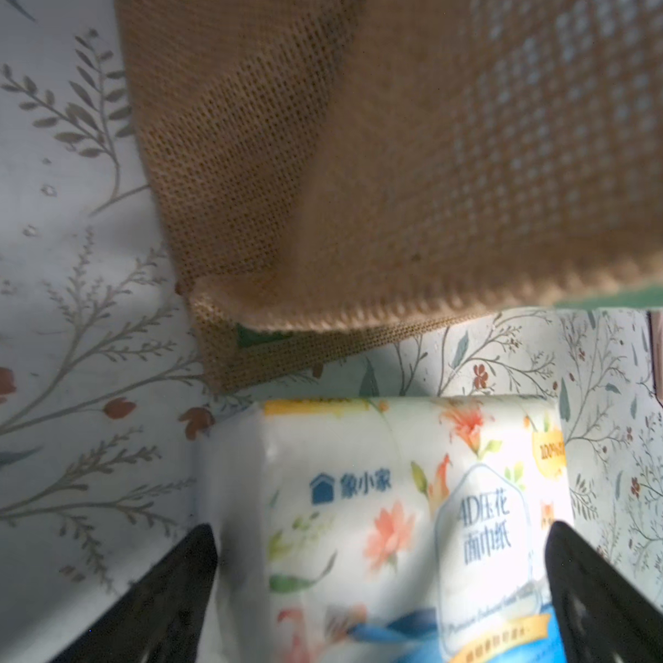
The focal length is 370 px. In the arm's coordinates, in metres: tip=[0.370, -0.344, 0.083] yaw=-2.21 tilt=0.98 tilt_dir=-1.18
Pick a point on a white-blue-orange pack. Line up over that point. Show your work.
White-blue-orange pack: at (384, 516)
Going straight down, the gripper lands at: (379, 541)
Gap right in the image: about -0.003 m
Gap up in the image: about 0.006 m
Image right, in the arm's axes = (cos(yaw), sin(yaw)) = (cos(-2.21), sin(-2.21)) = (-0.597, -0.803)
Image up, in the arm's axes = (-sin(yaw), cos(yaw)) = (0.803, -0.597)
Move = gap right * image right + gap up * image up = -0.003 * (-0.597, -0.803) + 0.006 * (0.803, -0.597) = (0.007, -0.001) m
Target = tip + move = (0.370, -0.344) + (0.007, -0.001) = (0.377, -0.345) m
Length of the move = sqrt(0.007^2 + (-0.001)^2) = 0.007 m
Lined up before moving (within 0.02 m)? 0.007 < 0.02, so yes
